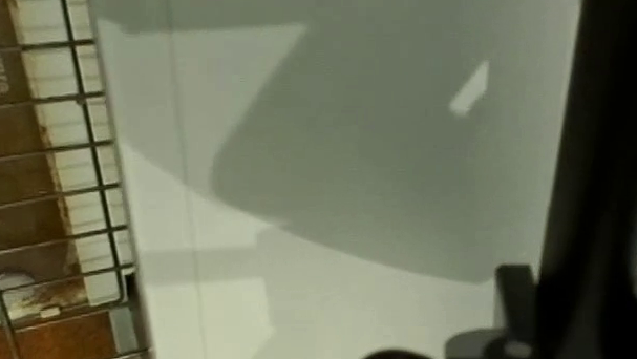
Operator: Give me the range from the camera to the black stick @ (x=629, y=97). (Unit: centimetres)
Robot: 11.2 centimetres.
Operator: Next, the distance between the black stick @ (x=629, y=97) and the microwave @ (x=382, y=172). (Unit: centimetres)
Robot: 6.3 centimetres.
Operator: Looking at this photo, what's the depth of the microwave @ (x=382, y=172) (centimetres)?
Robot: 16.5 centimetres.
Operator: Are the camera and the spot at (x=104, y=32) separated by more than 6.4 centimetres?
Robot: Yes.
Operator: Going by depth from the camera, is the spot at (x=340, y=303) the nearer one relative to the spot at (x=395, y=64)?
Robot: No.
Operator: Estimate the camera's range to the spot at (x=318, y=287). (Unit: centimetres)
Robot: 18.0 centimetres.
